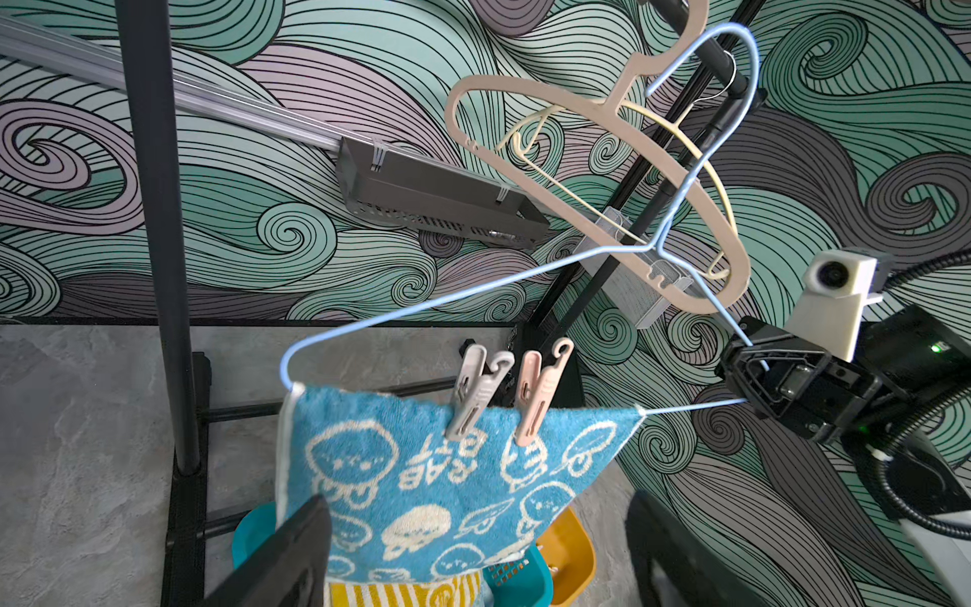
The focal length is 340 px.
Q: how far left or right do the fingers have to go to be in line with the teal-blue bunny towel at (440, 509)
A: 2.9 cm left
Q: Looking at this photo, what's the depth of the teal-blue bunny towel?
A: 25.6 cm
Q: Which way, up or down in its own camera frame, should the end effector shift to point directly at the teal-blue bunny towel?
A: down
